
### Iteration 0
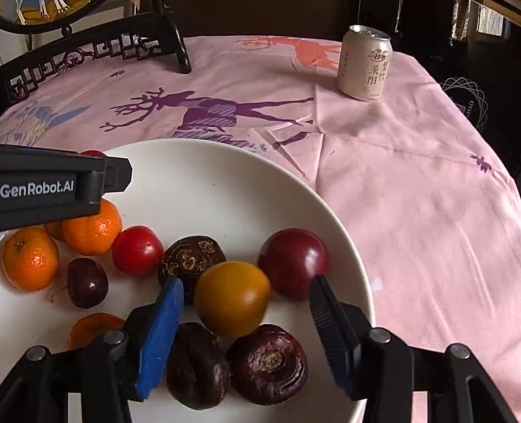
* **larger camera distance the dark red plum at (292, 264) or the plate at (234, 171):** plate

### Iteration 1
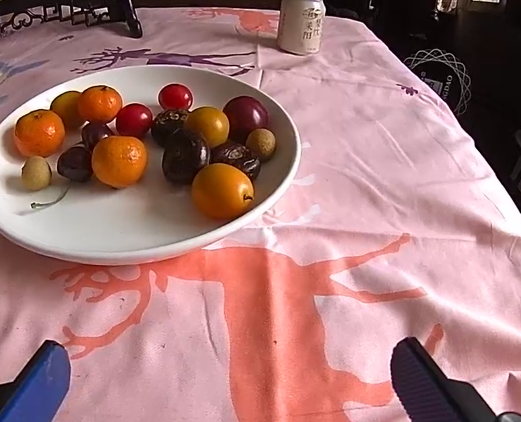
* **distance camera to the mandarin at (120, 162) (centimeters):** 25.1
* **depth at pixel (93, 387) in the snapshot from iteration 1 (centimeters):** 17.1
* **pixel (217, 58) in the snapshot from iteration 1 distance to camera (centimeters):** 48.4
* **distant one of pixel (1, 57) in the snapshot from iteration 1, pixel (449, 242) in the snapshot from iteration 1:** pixel (1, 57) in the snapshot from iteration 1
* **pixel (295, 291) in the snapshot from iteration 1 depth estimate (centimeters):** 22.8
